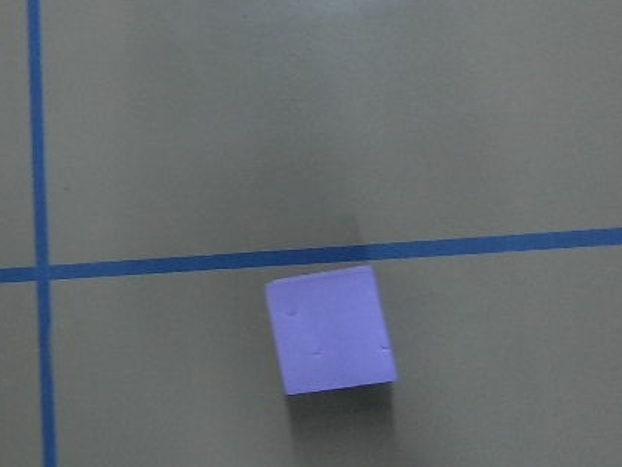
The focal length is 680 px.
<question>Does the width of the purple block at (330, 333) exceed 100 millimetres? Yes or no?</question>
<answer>no</answer>
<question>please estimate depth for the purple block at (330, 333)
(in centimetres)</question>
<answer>40.2 centimetres</answer>
